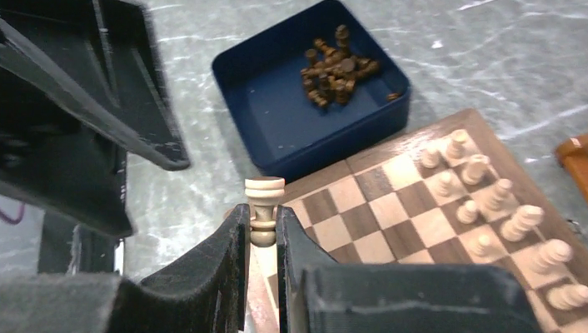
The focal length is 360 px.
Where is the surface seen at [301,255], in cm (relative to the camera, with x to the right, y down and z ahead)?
(0.2, 2.2, 9.0)

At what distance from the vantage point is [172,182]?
17.83 inches

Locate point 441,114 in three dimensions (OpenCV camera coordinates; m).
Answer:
(0.167, -0.059, 0.416)

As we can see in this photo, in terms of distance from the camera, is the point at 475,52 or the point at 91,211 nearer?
the point at 91,211

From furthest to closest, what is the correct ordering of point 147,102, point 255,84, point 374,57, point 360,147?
point 255,84 > point 374,57 > point 360,147 > point 147,102

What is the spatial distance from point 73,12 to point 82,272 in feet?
1.20

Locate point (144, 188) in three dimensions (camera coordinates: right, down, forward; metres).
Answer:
(-0.193, 0.028, 0.459)

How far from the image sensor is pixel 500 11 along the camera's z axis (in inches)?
18.23

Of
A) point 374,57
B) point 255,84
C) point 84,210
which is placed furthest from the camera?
point 255,84

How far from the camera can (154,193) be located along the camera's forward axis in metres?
0.45

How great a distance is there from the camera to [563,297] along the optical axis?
0.898 ft

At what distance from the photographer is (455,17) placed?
473 millimetres

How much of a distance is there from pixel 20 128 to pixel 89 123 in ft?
0.25

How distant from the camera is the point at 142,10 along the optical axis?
163 mm

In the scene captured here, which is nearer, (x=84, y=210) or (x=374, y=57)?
(x=84, y=210)

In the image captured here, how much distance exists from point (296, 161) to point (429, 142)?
137 mm

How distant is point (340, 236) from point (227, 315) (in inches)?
10.96

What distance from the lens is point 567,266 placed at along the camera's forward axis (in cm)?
30.1

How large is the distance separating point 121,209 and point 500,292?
19.5cm

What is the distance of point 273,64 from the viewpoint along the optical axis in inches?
19.60

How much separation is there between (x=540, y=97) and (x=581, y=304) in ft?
0.71

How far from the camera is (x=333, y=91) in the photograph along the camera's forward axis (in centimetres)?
44.5
